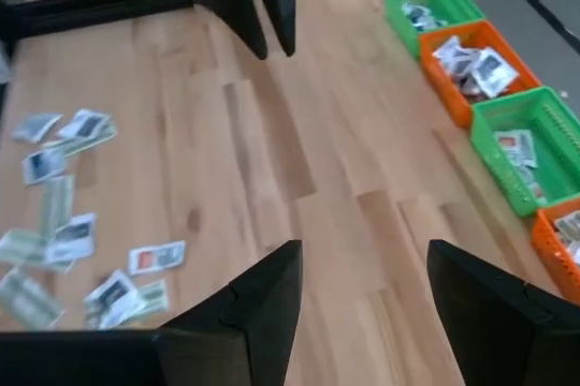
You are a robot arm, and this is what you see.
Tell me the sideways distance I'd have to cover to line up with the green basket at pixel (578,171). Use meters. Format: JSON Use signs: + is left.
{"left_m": -0.282}
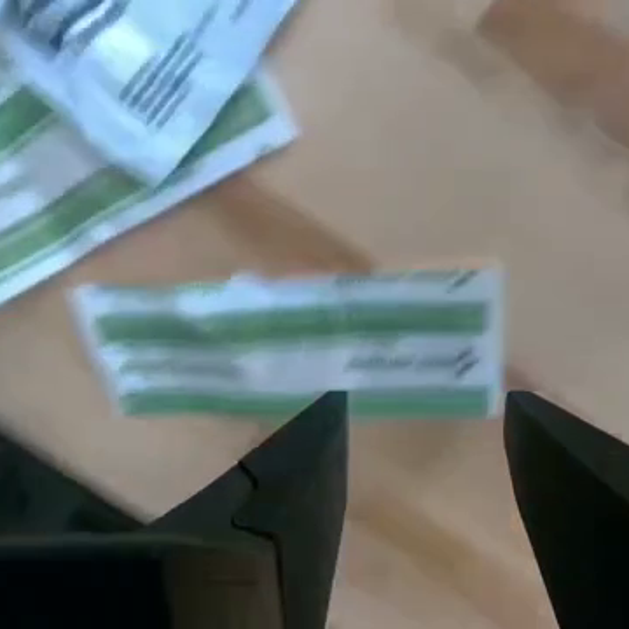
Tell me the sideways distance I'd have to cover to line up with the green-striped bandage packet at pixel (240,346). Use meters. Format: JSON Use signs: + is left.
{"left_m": 0.041}
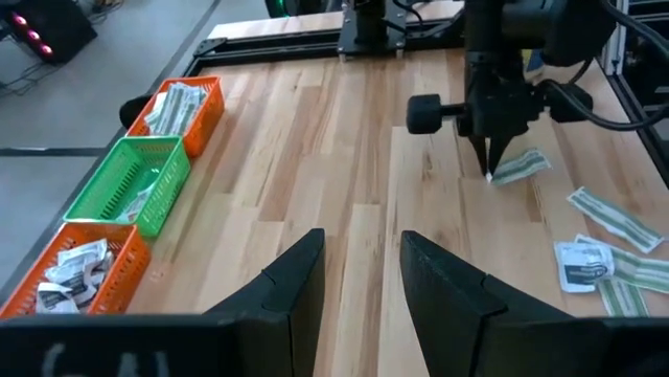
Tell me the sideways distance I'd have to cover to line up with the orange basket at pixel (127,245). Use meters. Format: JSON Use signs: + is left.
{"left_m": 0.256}
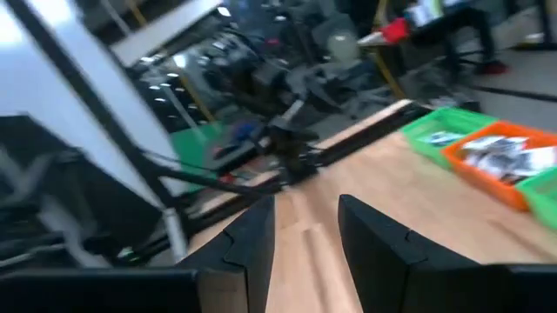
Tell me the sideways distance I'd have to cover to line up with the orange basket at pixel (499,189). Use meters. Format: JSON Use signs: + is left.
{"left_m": -0.284}
